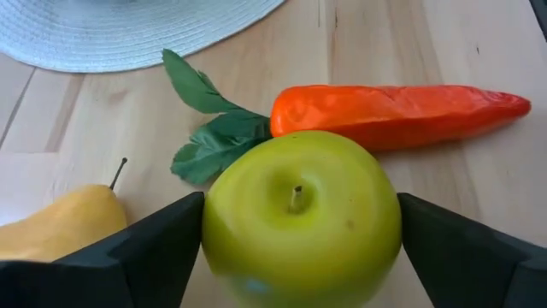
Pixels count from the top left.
Gripper-to-red carrot alignment offset, please.
(1) left by 53 mm, down by 25 mm (2) right by 53 mm, down by 25 mm (3) left by 53 mm, up by 25 mm (4) right by 53 mm, up by 25 mm
=> 4
Figure out the distance from the fingertips to the green apple.
(1) 20 mm (2) 55 mm (3) 89 mm (4) 33 mm
=> 1
Project the fingertip-to-red carrot vector onto the approach axis: how long is it?
(1) 51 mm (2) 30 mm
=> 1
